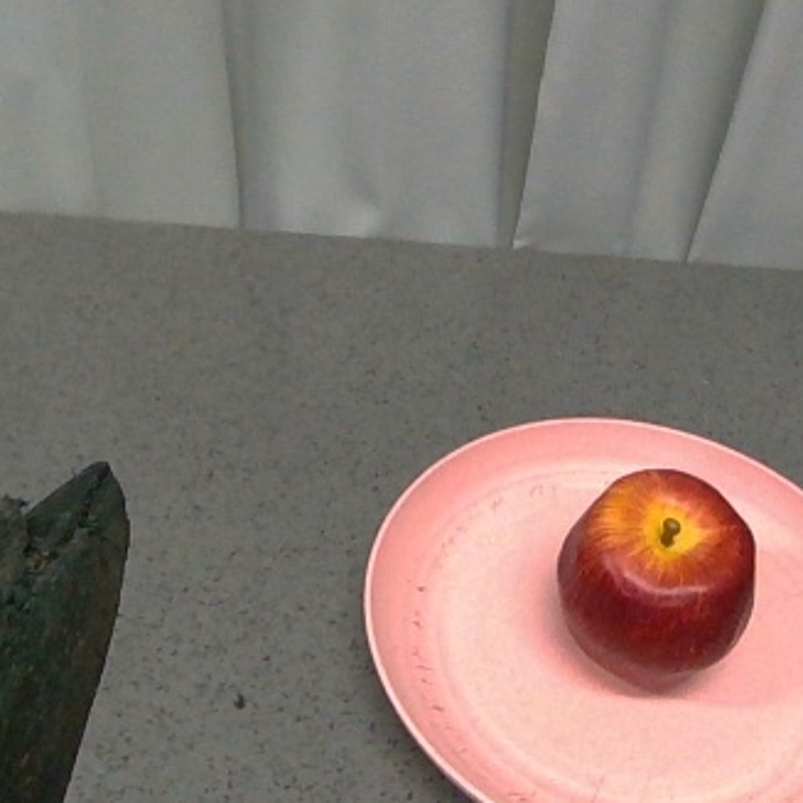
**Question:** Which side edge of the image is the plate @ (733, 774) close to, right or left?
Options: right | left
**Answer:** right

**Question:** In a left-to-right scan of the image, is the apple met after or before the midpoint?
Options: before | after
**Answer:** after

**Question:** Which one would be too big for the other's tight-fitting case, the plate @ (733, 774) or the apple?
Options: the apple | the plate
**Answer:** the plate

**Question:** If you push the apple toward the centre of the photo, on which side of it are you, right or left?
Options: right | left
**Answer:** right

